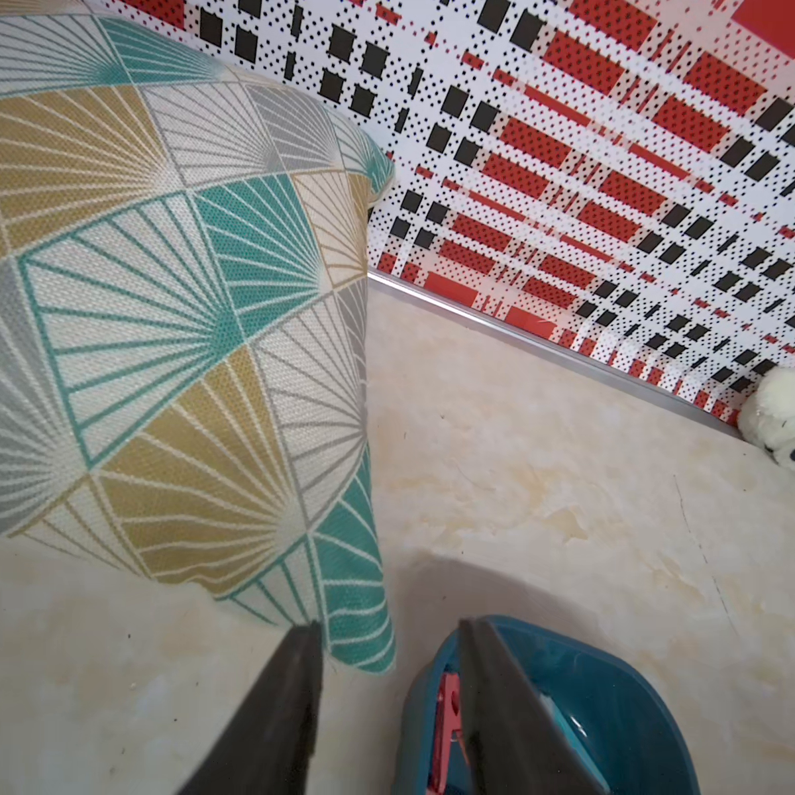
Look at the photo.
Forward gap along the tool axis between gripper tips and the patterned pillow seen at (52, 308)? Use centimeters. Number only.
8.9
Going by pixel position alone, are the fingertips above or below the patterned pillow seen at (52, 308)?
below
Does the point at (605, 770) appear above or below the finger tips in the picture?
below
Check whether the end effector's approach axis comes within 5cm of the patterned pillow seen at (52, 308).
no
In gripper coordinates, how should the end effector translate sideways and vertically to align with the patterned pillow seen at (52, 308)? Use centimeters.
11.6 to the left; 4.2 up
